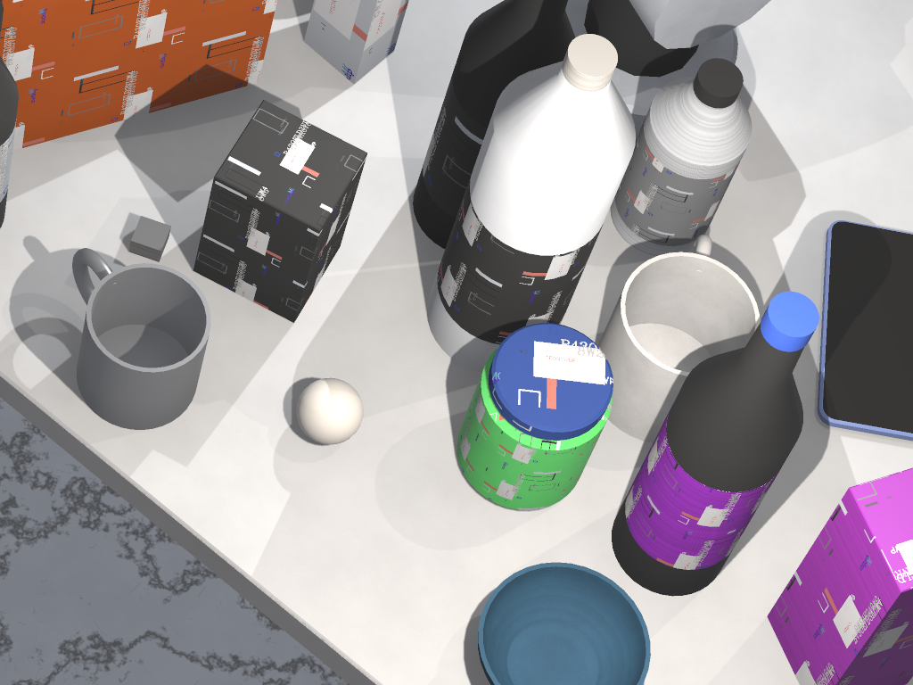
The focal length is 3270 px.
Prompt: Tell me the distance from the viewpoint to the jar at 535,416. (Unit: feet) Tell me briefly.
Response: Approximately 6.6 ft.

Prompt: Is the ball at 330,411 less than 3.6 ft from the camera? Answer yes or no.
Response: no

Prompt: What's the depth to the spot at pixel 332,672 (feet)? Tell me briefly.
Response: Approximately 8.9 ft.

Prompt: What depth does the camera see the bottle at 716,456 at (feet)? Tell me briefly.
Response: Close to 6.3 ft.

Prompt: Say the depth of the spot at pixel 695,276. (Unit: feet) Tell me briefly.
Response: Somewhere near 7.0 ft.

Prompt: Depth to the spot at pixel 803,464, please. (Unit: feet) Tell me briefly.
Response: Maybe 7.1 ft.

Prompt: how far away is the bottle at 716,456 from the jar at 535,416
(Unit: feet) Tell me briefly.
Response: Looks like 0.4 ft.

Prompt: Next, the distance between the spot at pixel 489,301 and the ball at 330,411. (Unit: feet) Answer in a sentence.
Response: They're about 0.4 ft apart.

